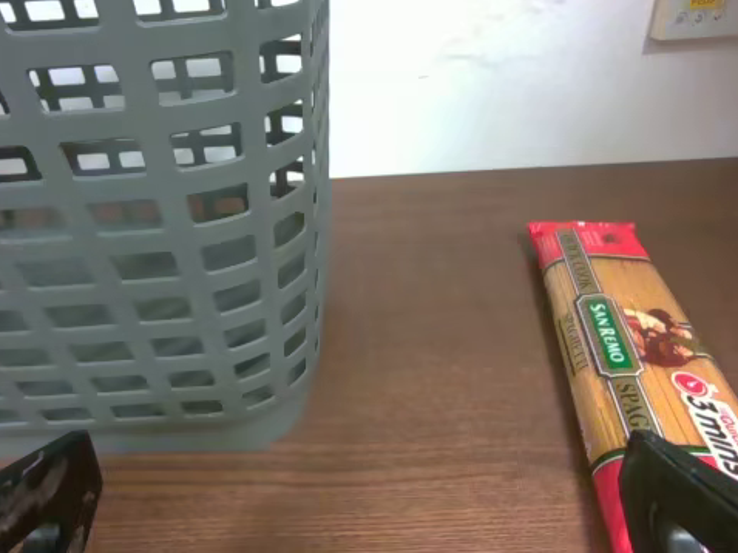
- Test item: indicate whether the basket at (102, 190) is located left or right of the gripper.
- Left
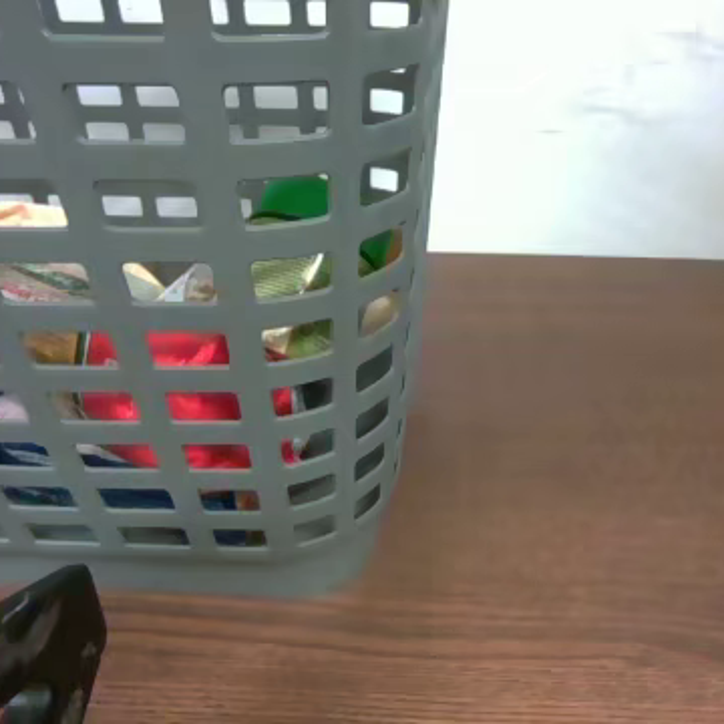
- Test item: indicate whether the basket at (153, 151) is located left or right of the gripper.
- Left
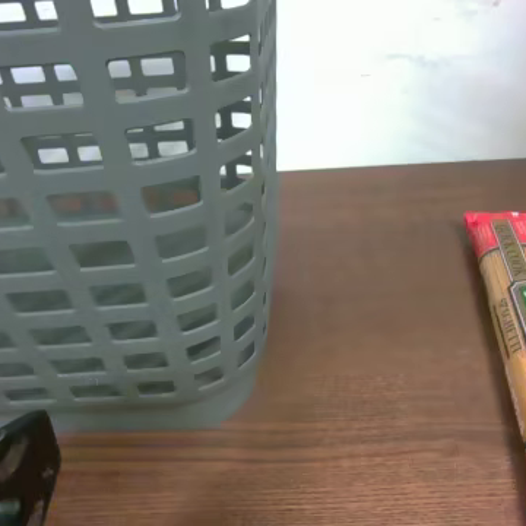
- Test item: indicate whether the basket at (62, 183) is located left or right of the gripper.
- Left
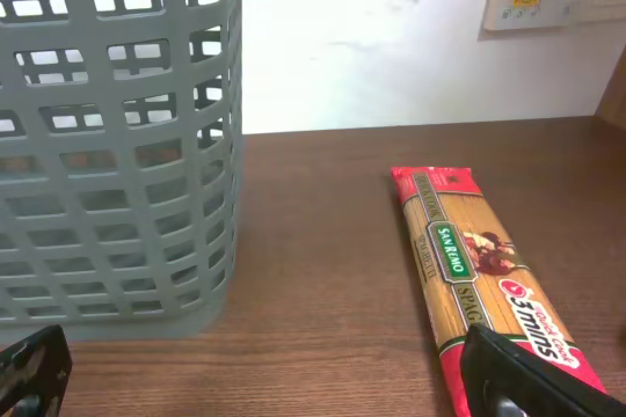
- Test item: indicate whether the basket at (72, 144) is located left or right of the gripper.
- Left
